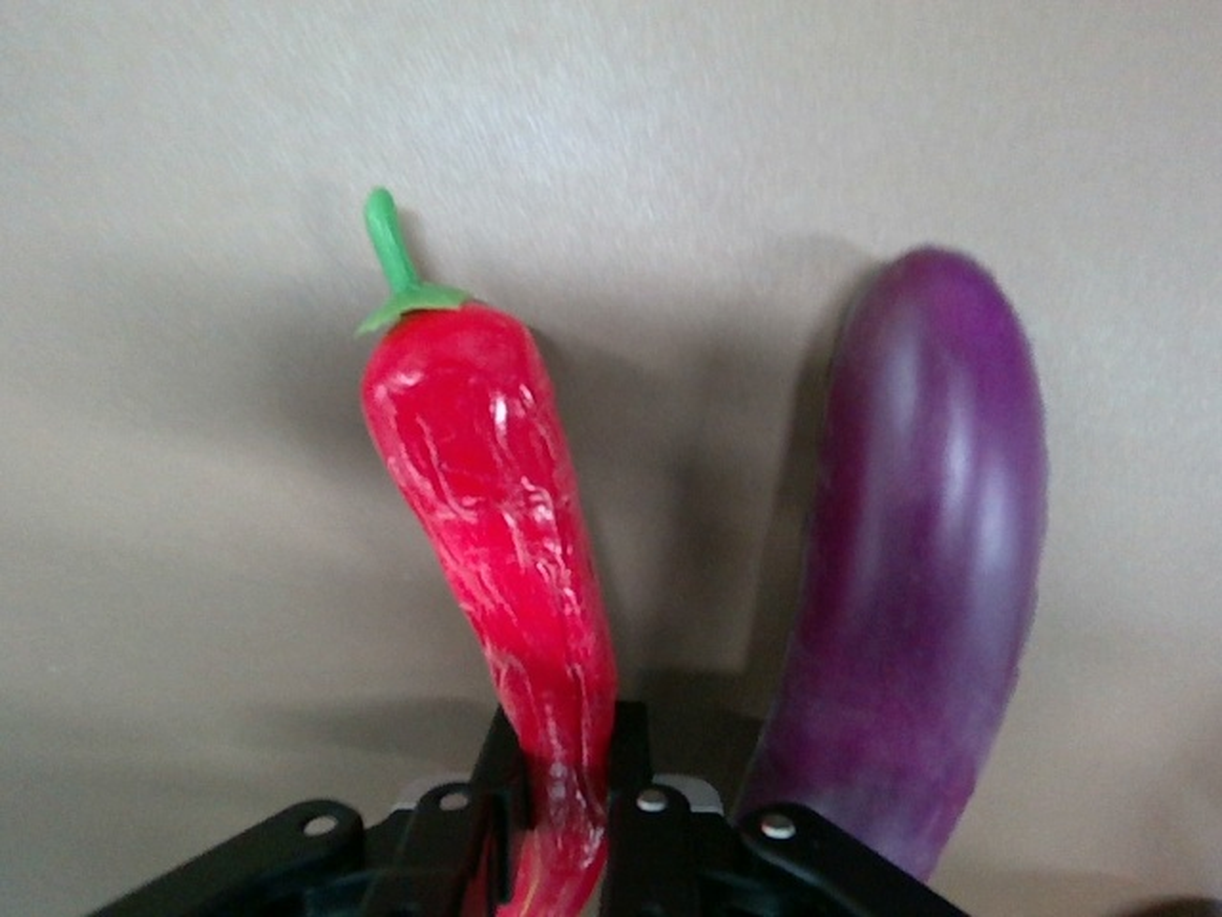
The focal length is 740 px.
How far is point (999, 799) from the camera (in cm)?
17.1
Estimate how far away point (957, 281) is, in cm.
12.3
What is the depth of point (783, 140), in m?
0.127
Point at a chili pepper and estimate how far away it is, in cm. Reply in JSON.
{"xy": [503, 526], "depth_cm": 11.6}
